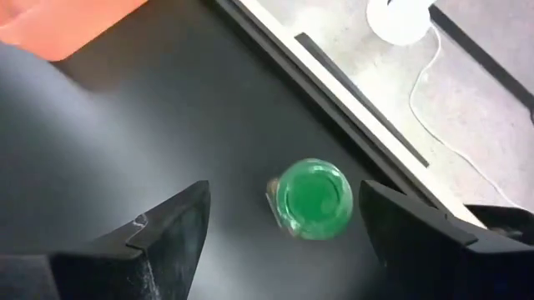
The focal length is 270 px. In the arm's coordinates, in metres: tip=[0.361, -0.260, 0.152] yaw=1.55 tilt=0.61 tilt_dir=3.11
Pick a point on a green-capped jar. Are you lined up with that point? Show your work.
Green-capped jar: pixel (313, 200)
Where the gripper would land if lowered straight down: (282, 201)
Error right in the image ≈ 0.018 m
Error up in the image ≈ 0.001 m
Image right, in the arm's axes = (cos(yaw), sin(yaw)) = (cos(1.55), sin(1.55)) = (0.021, 1.000)
Image up, in the arm's axes = (-sin(yaw), cos(yaw)) = (-1.000, 0.021)
Move = error right · image right + error up · image up = 0.018 · (0.021, 1.000) + 0.001 · (-1.000, 0.021) = (-0.001, 0.018) m
New position = tip + move = (0.361, -0.260) + (-0.001, 0.018) = (0.360, -0.242) m
Length of the move = √((-0.001)² + 0.018²) = 0.018 m
Lined up (within 0.02 m)? 0.018 < 0.02, so yes
